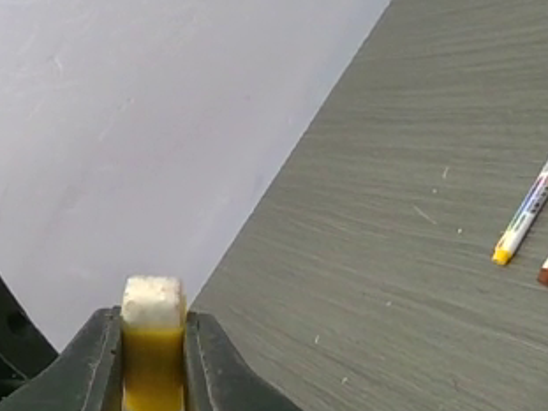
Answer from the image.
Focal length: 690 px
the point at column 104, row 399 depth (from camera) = 9.2 cm
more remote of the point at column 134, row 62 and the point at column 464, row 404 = the point at column 134, row 62
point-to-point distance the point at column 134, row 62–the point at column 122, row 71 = 1.7 cm
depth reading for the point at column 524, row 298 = 45.1 cm
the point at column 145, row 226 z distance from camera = 77.8 cm
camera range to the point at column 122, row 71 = 74.7 cm
